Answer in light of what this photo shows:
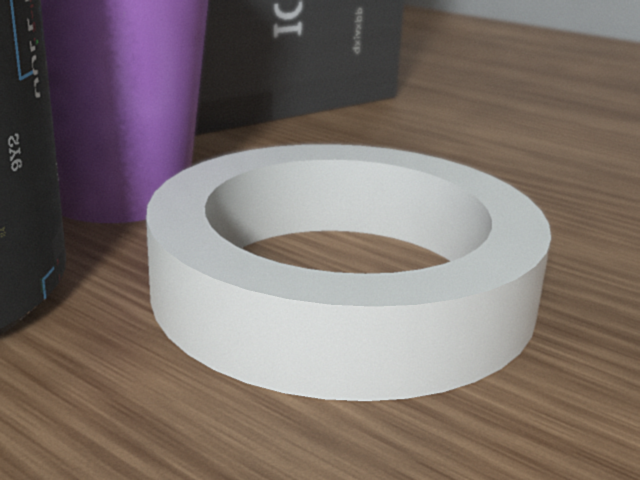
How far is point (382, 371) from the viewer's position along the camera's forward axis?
0.18m

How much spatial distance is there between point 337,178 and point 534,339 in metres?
0.08

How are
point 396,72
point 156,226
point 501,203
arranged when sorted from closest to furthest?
point 156,226 < point 501,203 < point 396,72

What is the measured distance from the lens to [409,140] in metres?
0.35

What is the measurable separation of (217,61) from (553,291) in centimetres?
17.5

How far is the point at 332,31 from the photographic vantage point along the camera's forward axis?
370 mm

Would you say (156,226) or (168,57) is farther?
(168,57)

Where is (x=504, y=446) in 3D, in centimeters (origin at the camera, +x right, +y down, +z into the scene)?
(3.8, 4.3, 16.9)

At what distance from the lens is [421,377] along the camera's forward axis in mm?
182

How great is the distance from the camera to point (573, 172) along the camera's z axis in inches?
12.73

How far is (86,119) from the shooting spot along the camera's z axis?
0.795 feet

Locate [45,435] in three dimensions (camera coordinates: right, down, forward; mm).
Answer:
(-56, 40, 166)

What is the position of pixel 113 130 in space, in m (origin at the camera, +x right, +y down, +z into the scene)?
(-0.062, -0.033, 0.245)

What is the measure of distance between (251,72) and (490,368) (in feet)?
0.66

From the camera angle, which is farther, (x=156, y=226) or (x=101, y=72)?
(x=101, y=72)

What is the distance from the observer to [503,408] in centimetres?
18.1

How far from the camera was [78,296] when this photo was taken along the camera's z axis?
0.715 feet

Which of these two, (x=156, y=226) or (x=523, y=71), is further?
(x=523, y=71)

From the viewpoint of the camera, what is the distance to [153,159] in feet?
0.84

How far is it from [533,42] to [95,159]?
391 mm

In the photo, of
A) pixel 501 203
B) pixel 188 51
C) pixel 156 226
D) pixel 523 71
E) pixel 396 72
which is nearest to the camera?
pixel 156 226

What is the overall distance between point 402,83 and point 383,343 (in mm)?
287

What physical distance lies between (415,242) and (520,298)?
0.226 ft
